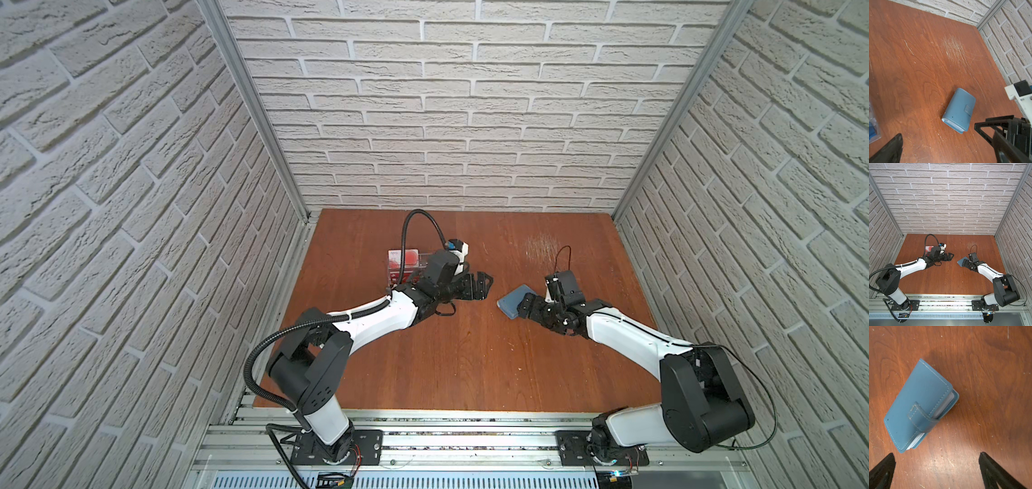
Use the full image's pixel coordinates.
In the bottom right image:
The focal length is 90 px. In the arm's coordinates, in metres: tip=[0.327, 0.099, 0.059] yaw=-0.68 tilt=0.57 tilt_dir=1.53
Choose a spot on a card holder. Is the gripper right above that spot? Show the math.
Card holder: at (919, 405)
Where the gripper would land: (947, 440)
Gap right in the picture ≈ -0.024 m
Gap up in the picture ≈ 0.050 m
Picture right, in the arm's axes = (cos(yaw), sin(yaw)) = (cos(-0.68), sin(-0.68)) = (0.778, -0.629)
Picture up, in the arm's axes = (-sin(yaw), cos(yaw)) = (0.629, 0.778)
Move = gap right × picture right + gap up × picture up = -0.024 × (0.778, -0.629) + 0.050 × (0.629, 0.778) = (0.013, 0.054) m
Goal = tip + move = (0.327, 0.099) + (0.013, 0.054) = (0.340, 0.153) m
Length of the move = √(0.013² + 0.054²) = 0.056 m
Lined up (within 0.02 m)? 0.056 ≥ 0.02, so no
